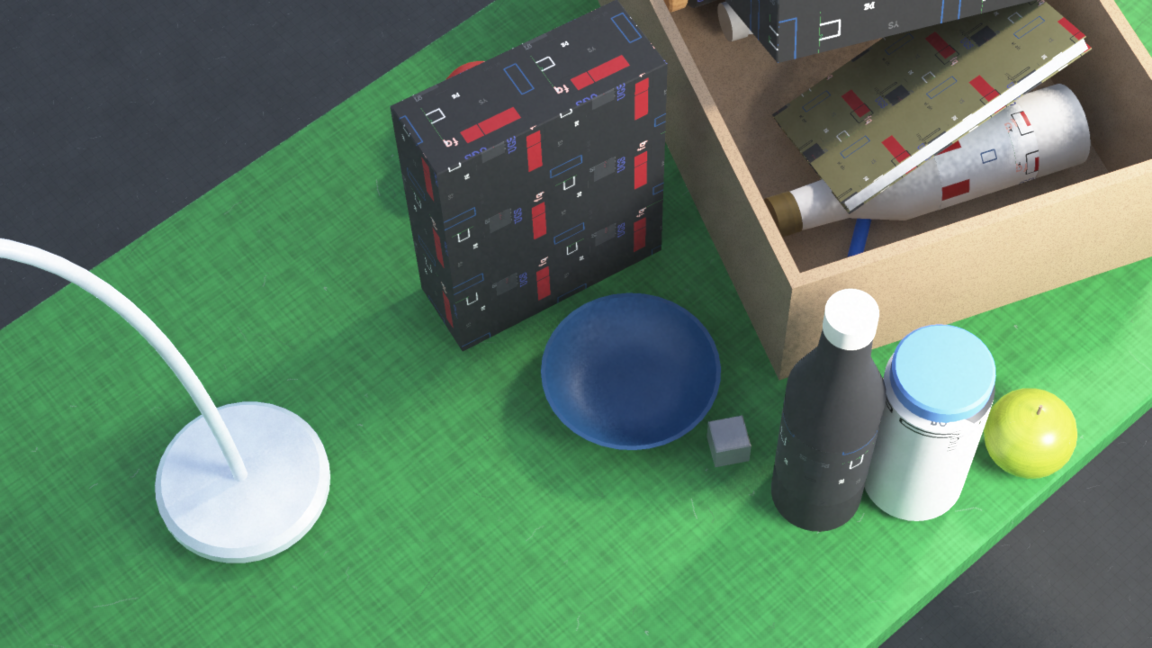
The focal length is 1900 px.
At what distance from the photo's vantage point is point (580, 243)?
4.245 feet

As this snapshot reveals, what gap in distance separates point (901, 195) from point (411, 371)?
0.36 meters

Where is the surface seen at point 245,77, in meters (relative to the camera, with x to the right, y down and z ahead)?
(-0.388, -0.289, 2.235)

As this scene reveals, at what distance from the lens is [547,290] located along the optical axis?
1.32 metres

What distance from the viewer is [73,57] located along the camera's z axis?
2.26 m

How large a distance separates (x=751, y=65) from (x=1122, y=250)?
31.0 cm

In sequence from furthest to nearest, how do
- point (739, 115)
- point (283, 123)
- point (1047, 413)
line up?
point (283, 123), point (739, 115), point (1047, 413)

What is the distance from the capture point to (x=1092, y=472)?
6.401 ft

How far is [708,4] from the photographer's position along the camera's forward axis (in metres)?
1.47

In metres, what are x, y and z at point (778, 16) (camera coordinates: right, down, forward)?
(0.132, -0.201, 1.246)

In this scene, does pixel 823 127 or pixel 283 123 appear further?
pixel 283 123

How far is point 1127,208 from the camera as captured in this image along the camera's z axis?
1276 millimetres

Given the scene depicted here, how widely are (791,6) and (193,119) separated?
1125 millimetres

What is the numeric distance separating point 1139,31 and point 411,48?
1018 mm

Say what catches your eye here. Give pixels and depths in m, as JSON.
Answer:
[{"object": "bottle", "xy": [963, 166], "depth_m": 1.324}, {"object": "cube", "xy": [728, 441], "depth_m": 1.258}]

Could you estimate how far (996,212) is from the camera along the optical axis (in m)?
1.23

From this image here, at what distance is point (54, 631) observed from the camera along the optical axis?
4.021 feet
